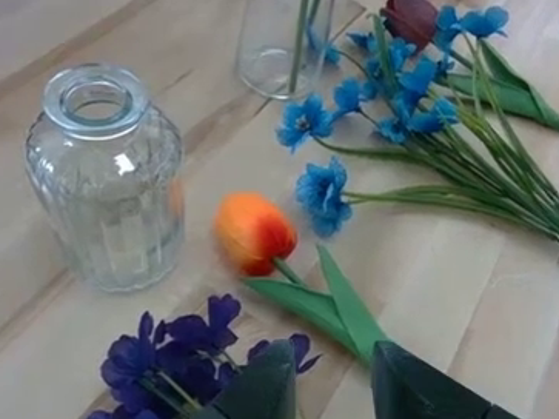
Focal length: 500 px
Ignoring the half of the frame that the dark red tulip at pixel x=404, y=22 is missing from, which half remains to look at, right or left?
Answer:
Right
A point further along the ray from the dark red tulip at pixel x=404, y=22 past the orange bud at pixel x=253, y=227 lies on which side of the orange bud at pixel x=253, y=227, right or left?
Answer:
Left
If this photo were converted to a disparity image with closer points shown lighter, which would be darker, the vase at pixel x=284, y=39 or the orange bud at pixel x=253, y=227?
Answer:
The vase
